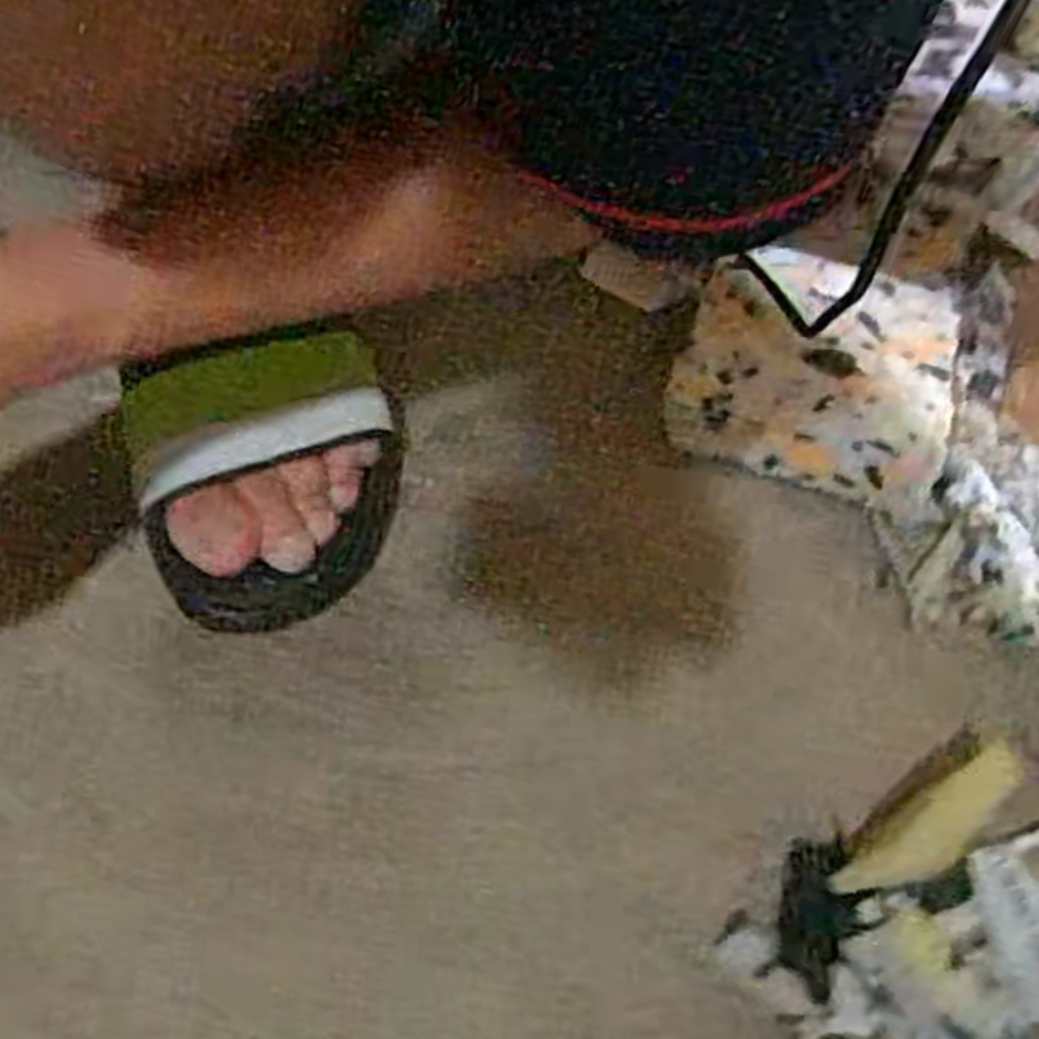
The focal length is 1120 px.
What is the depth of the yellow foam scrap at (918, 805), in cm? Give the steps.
Edges: (841, 894), (999, 736)
Actual size ≈ 7.4 cm
Size in the image = √((999 - 841)² + (894 - 736)²) = 223 px
Distance = focal length · actual size / size in the image = 1120 · 7.4 / 223 = 37.2 cm
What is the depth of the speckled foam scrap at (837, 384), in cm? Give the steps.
Edges: (676, 355), (951, 430)
Actual size ≈ 12.6 cm
Size in the image = √((951 - 676)² + (430 - 355)²) = 285 px
Distance = focal length · actual size / size in the image = 1120 · 12.6 / 285 = 49.5 cm
